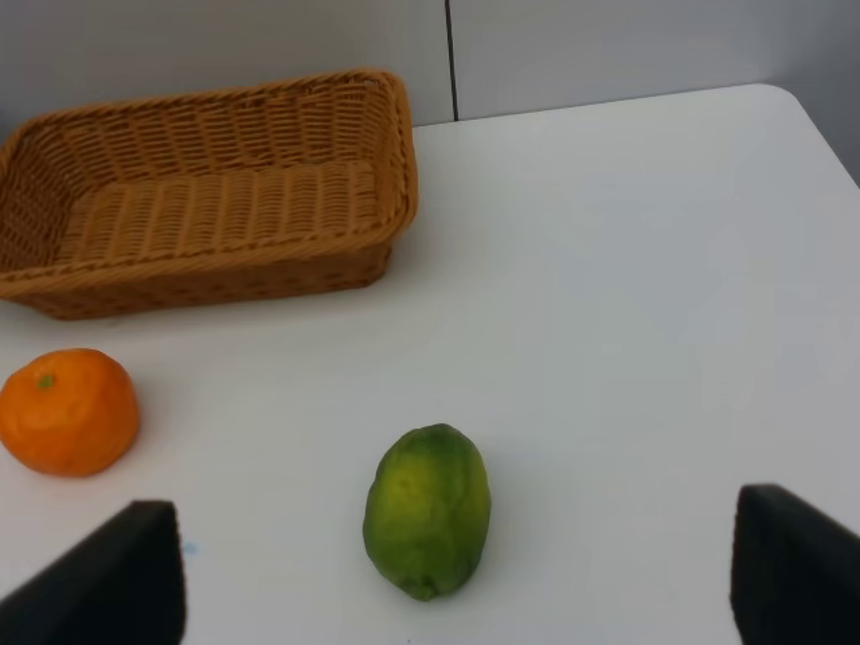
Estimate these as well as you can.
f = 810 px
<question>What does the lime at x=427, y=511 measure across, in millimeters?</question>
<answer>~59 mm</answer>
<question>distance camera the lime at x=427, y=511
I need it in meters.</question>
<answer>~0.361 m</answer>
